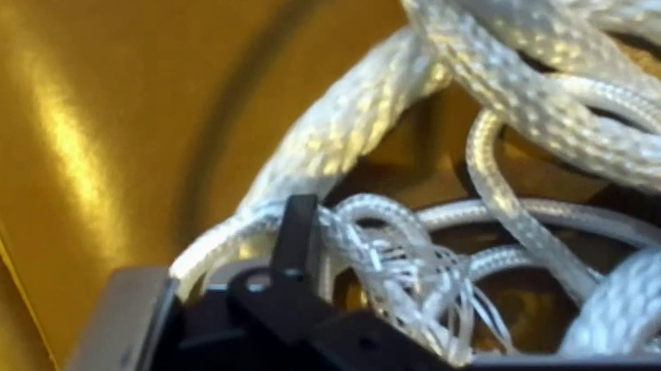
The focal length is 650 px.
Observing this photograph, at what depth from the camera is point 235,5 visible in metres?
0.171

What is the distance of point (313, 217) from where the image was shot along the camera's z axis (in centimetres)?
14.0

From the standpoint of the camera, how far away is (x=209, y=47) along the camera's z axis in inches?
6.88

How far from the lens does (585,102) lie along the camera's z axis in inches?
5.71

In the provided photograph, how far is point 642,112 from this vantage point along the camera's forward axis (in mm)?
142

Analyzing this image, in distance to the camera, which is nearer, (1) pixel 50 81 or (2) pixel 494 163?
(2) pixel 494 163

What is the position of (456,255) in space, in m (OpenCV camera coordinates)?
(0.033, 0.018, 0.168)

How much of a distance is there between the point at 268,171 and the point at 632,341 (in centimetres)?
9.6

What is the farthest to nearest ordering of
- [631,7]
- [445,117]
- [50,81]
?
1. [50,81]
2. [445,117]
3. [631,7]

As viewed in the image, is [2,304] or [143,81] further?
[2,304]

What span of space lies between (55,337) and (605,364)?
6.56 inches

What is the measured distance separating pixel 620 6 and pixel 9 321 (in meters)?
0.191

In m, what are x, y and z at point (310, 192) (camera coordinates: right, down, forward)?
(-0.005, 0.002, 0.163)

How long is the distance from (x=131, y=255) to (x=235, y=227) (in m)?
0.047

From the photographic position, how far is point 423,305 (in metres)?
0.158

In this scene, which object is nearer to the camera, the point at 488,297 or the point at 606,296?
the point at 606,296

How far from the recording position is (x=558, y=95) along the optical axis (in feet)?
0.459

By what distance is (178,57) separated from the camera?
177 millimetres

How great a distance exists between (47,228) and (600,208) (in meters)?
0.154

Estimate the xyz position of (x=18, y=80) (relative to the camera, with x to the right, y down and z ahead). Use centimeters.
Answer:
(-8.8, -3.0, 18.8)

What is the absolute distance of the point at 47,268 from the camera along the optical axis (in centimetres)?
19.9

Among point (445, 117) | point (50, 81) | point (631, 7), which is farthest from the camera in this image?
point (50, 81)
